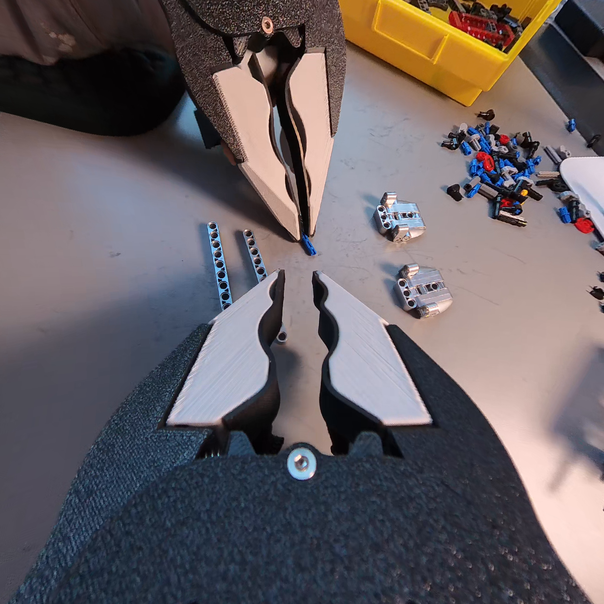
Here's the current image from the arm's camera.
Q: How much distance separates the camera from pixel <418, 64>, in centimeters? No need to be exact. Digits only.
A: 28
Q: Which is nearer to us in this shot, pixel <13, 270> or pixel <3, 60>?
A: pixel <13, 270>
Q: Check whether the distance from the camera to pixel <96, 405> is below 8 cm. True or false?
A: False
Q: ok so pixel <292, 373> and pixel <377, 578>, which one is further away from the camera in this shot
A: pixel <292, 373>
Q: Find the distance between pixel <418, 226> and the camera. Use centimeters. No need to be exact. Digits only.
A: 21
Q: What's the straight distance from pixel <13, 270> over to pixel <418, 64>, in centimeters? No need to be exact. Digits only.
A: 41
